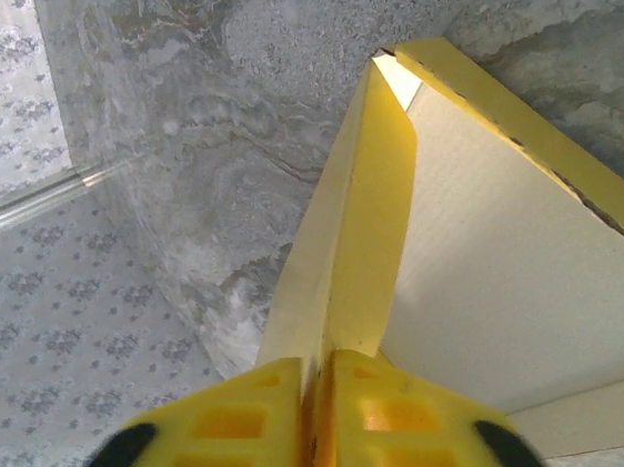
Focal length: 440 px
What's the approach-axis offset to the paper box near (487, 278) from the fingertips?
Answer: about 85mm
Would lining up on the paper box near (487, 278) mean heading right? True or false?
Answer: true
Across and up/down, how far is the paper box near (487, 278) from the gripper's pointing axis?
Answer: 75mm right, 33mm down
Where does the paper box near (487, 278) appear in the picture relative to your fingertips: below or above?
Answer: above
